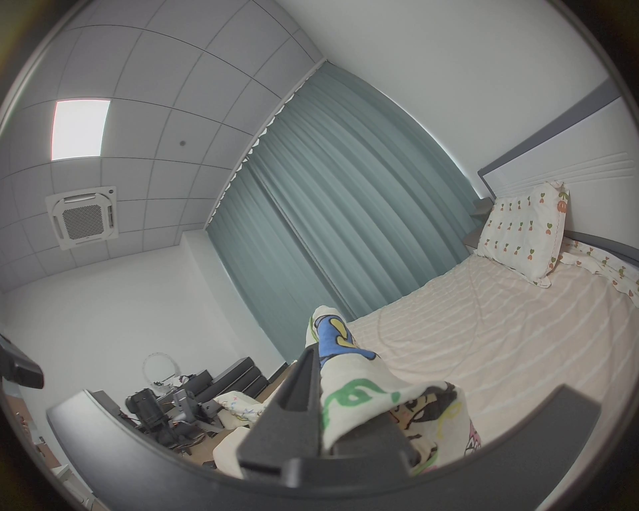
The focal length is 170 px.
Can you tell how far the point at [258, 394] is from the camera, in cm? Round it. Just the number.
202

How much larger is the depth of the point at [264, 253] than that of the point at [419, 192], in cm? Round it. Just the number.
96

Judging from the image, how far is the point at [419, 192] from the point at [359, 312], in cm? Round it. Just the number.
134

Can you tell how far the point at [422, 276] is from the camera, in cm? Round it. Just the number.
144

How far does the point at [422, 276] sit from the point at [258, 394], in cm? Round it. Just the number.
266

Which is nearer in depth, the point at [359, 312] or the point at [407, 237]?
point at [407, 237]

